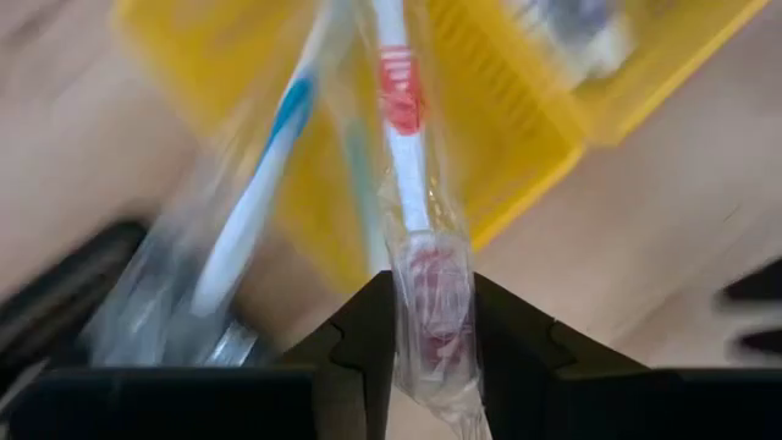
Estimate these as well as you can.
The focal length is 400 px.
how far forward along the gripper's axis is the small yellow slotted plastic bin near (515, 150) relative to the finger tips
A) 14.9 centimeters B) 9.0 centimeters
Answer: B
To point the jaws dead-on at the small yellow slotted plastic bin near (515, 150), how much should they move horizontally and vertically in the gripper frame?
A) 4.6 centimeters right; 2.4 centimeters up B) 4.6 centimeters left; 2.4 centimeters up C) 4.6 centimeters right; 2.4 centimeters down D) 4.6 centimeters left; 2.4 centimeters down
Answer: A
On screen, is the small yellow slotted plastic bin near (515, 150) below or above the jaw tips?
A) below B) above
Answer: B
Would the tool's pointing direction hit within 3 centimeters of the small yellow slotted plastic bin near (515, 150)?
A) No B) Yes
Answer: A
